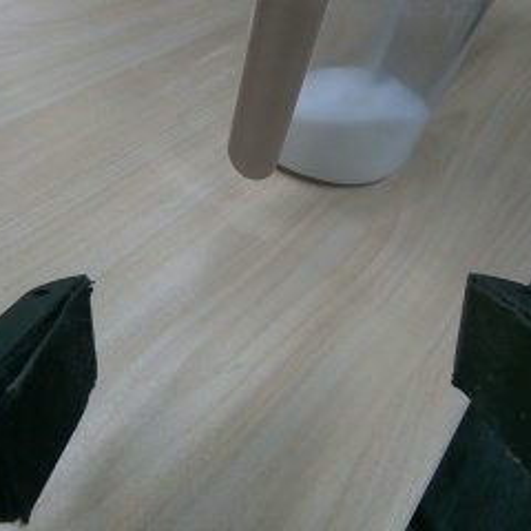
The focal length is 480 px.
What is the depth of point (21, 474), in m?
0.067
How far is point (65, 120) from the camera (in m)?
0.194
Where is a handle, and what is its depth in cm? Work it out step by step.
Position in the image: (264, 131)
Opposite edges: (243, 75), (298, 92)
Apparent size = √((298 − 243)² + (92 − 75)²) = 58 px
True size ≈ 1.6 cm
Depth = focal length × true size / apparent size = 480 × 1.6 / 58 = 13.2 cm
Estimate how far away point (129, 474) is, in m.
0.116
